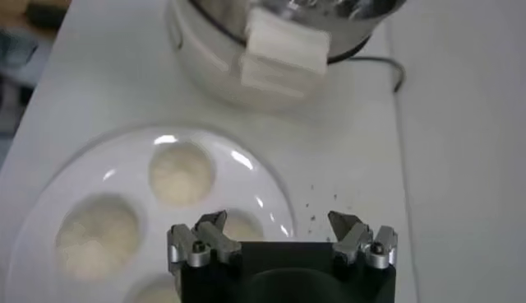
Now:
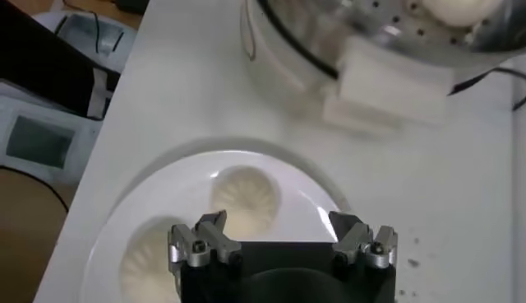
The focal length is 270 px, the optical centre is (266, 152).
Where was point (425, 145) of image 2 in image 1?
[337, 119]
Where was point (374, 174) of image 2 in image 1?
[296, 145]
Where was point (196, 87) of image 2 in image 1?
[127, 75]
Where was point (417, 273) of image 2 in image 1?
hidden
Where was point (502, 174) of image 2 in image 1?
[398, 139]
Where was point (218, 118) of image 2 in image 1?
[151, 102]
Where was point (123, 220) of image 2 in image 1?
[57, 199]
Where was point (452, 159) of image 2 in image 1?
[359, 129]
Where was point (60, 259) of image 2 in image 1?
out of view
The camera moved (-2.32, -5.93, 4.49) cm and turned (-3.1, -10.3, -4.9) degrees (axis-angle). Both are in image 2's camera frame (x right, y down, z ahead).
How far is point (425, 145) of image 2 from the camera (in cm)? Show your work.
In image 1: (337, 119)
Lens distortion: small
With the camera's turn undone = (337, 119) rotated by (3.1, 10.3, 4.9) degrees = (396, 110)
Disparity in y = 110 - 145 = -35 px
Pixels from centre = 110 - 152 = -42 px
Depth = (focal length * move down - pixels from centre * move ahead) / disparity = (270 * (-5.93) - (-42) * 4.49) / (-35) = (-1601.1 - (-188.58)) / (-35) = -1412.52 / (-35) = 40.4 cm
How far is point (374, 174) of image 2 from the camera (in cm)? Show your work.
In image 1: (296, 145)
Lens distortion: small
With the camera's turn undone = (296, 145) rotated by (3.1, 10.3, 4.9) degrees = (348, 135)
Disparity in y = 135 - 174 = -39 px
Pixels from centre = 135 - 152 = -17 px
Depth = (focal length * move down - pixels from centre * move ahead) / disparity = (270 * (-5.93) - (-17) * 4.49) / (-39) = (-1601.1 - (-76.33)) / (-39) = -1524.77 / (-39) = 39.1 cm
